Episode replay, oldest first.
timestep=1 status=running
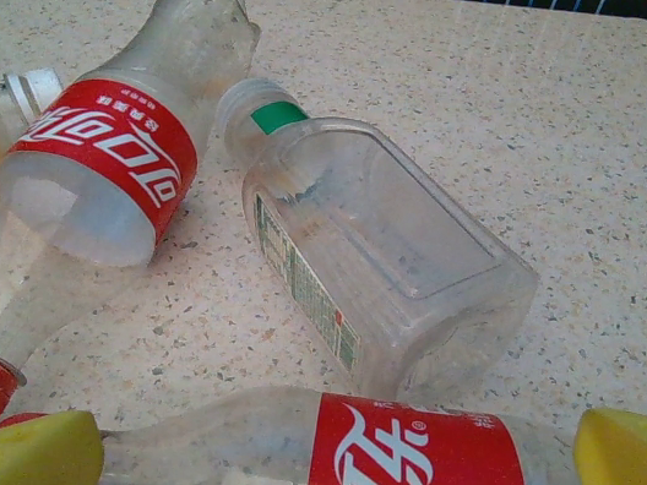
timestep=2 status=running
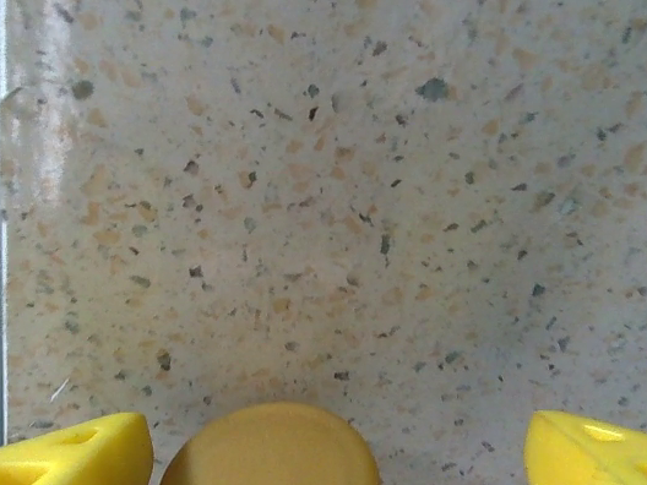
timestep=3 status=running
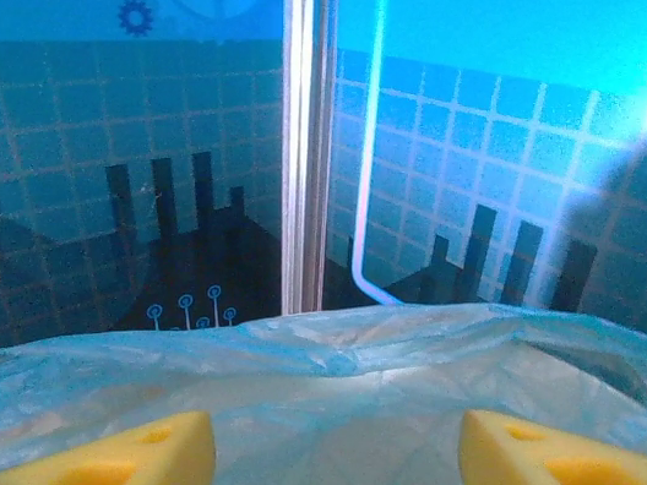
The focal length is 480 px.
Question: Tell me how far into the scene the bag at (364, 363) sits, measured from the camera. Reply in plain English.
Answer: It's about 22.0 cm away.

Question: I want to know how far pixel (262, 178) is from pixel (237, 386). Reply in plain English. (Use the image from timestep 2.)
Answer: Close to 4.8 cm.

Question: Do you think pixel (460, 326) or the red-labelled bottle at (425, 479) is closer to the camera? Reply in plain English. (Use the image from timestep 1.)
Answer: Closer: the red-labelled bottle at (425, 479)

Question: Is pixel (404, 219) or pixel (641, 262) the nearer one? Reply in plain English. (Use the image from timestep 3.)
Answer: Pixel (641, 262) sits closer.

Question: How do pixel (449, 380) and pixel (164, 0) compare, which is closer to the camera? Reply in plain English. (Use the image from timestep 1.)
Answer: Pixel (449, 380), by the look of it.

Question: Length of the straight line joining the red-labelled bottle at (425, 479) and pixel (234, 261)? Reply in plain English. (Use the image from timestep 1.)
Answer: ~13.5 cm

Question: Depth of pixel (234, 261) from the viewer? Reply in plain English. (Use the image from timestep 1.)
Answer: About 21.1 cm from the camera.

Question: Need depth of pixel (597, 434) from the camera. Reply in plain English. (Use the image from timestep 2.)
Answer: Maybe 7.7 cm.

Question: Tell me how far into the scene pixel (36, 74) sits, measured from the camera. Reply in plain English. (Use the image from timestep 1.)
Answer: Somewhere near 21.6 cm.

